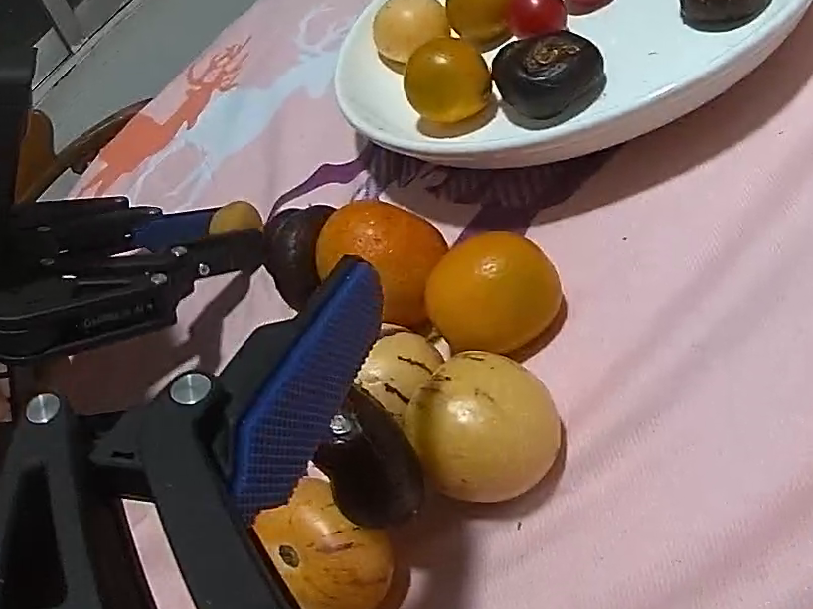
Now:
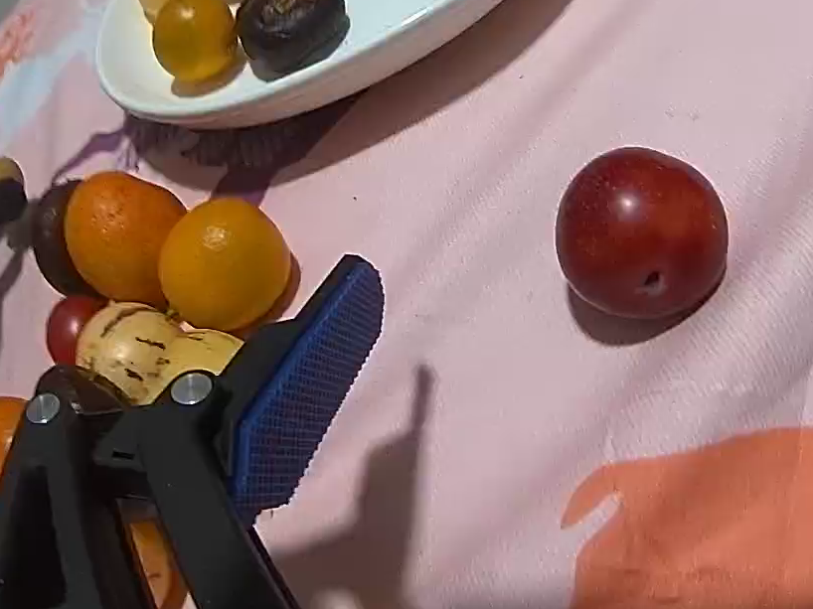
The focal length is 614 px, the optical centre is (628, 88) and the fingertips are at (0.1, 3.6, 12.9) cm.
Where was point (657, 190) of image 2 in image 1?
out of view
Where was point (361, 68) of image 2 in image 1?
[634, 119]
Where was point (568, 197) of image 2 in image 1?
out of view
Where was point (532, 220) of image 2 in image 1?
[800, 262]
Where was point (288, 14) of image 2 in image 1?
[551, 66]
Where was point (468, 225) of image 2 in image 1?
[741, 265]
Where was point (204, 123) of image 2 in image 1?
[463, 162]
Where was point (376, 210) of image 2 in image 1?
[646, 250]
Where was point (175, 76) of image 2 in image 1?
[423, 117]
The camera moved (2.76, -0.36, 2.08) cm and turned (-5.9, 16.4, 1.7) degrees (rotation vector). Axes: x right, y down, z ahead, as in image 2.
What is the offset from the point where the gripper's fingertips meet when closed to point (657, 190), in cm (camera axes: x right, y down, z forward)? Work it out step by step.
Same point in image 1: out of view, so can't triangulate
Depth ≈ 12.7 cm
Right of the camera = (x - centre x) * depth / focal length = (657 - 628) * 12.7 / 614 = 0.6 cm
Down from the camera = (y - centre y) * depth / focal length = (190 - 88) * 12.7 / 614 = 2.1 cm
Offset = (right, down, depth) - fingertips = (0.6, 2.1, 12.7) - (0.1, 3.6, 12.9) = (0.5, -1.5, -0.2) cm
Between the fingers? maybe
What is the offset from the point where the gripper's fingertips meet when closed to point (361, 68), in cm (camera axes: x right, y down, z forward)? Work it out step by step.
Same point in image 1: (634, 119)
Lens distortion: too large to triangulate
Depth ≈ 17.1 cm
Right of the camera ≈ -8.0 cm
Down from the camera ≈ -0.6 cm
Offset = (right, down, depth) - fingertips = (-8.0, -0.6, 17.1) - (0.1, 3.6, 12.9) = (-8.1, -4.2, 4.2) cm
Between the fingers? no
